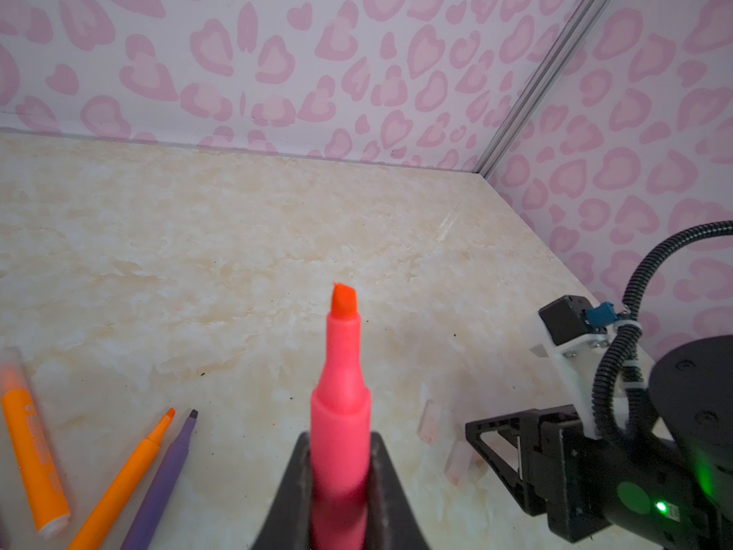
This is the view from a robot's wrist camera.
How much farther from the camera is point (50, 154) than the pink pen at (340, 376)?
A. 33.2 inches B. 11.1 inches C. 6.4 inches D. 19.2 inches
B. 11.1 inches
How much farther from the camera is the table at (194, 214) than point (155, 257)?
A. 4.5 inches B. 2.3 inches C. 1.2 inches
B. 2.3 inches
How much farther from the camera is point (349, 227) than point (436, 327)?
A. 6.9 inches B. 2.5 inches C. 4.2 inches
B. 2.5 inches
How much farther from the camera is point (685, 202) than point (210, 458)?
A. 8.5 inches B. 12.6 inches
B. 12.6 inches
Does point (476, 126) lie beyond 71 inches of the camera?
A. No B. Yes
A. No
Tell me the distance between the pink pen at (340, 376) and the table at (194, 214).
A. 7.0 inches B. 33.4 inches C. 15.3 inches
C. 15.3 inches
